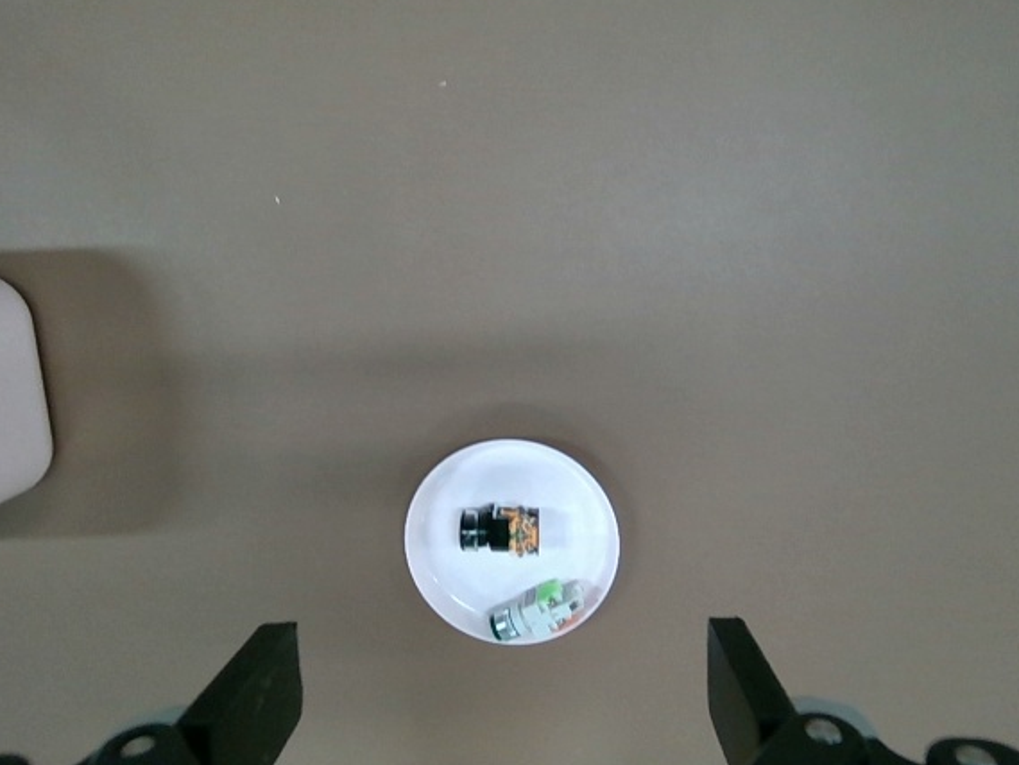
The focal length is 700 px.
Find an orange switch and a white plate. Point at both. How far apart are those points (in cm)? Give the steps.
Orange switch: pixel (504, 529), depth ~ 57.6 cm
White plate: pixel (439, 568), depth ~ 61.5 cm
Offset in the image plane ~ 7.4 cm
Depth offset = 61.5 - 57.6 = 3.9 cm
Distance = sqrt(offset in the image plane**2 + depth offset**2) = sqrt(7.4**2 + 3.9**2) = 8.4 cm
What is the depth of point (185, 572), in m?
0.633
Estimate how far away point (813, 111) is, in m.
0.538
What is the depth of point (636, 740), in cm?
63.2
